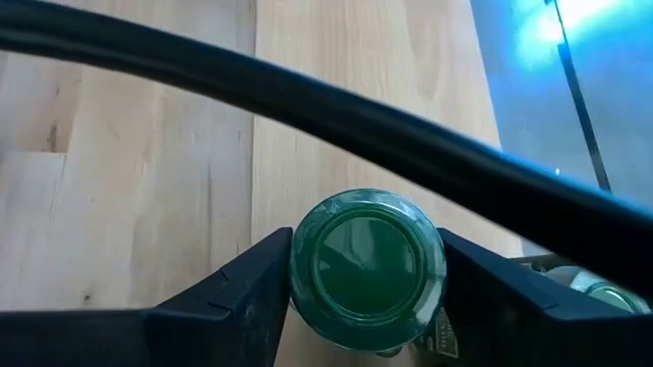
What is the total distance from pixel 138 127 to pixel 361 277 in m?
0.216

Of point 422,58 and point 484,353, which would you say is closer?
point 484,353

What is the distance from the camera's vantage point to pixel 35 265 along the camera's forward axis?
0.193 m

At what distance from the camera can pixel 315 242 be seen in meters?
0.090

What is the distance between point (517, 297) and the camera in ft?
0.206

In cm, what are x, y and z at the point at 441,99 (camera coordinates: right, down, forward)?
(8.9, -6.9, 26.6)

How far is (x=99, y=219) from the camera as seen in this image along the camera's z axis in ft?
0.689

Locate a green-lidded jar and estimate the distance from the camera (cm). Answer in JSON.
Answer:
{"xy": [367, 267], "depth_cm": 8.8}

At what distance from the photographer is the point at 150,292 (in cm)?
20.7

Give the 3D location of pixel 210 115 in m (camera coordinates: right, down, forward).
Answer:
(-0.093, -0.053, 0.252)

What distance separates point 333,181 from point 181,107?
131 mm

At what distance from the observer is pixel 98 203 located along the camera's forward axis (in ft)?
0.697

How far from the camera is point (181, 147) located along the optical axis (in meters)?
0.238

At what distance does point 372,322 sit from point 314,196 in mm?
129

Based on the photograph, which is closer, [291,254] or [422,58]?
[291,254]

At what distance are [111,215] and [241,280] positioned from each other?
0.625 ft

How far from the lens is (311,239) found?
0.090 metres
